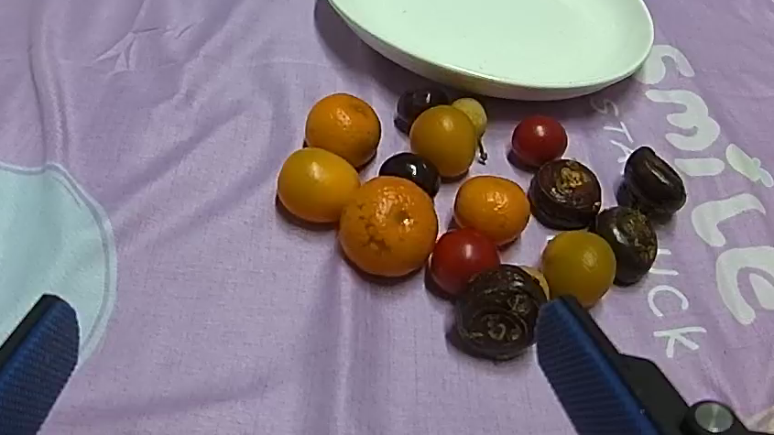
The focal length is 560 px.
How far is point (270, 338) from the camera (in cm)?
23.2
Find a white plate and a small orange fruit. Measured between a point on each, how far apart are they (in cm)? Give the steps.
White plate: pixel (480, 4), depth ≈ 41.7 cm
Small orange fruit: pixel (388, 219), depth ≈ 23.9 cm
Gap in the image plane ≈ 17.2 cm
Depth gap = 41.7 − 23.9 = 17.8 cm
Distance = √(gap in the image plane² + depth gap²) = √(17.2² + 17.8²) = 24.8 cm
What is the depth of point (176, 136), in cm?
32.1
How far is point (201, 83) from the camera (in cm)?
35.6
